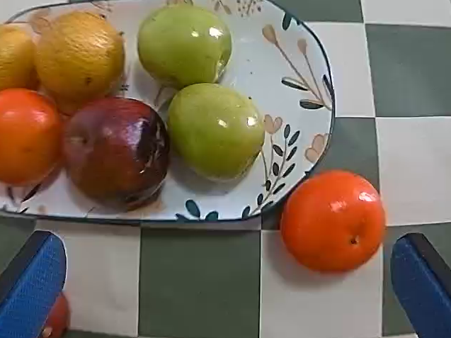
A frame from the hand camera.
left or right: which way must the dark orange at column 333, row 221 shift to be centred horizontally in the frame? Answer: Left.
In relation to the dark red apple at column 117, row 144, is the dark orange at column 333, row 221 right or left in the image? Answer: Right.
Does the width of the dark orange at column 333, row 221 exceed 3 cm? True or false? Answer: True.
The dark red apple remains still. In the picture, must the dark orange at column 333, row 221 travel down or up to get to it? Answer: Up.
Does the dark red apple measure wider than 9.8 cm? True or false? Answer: False.
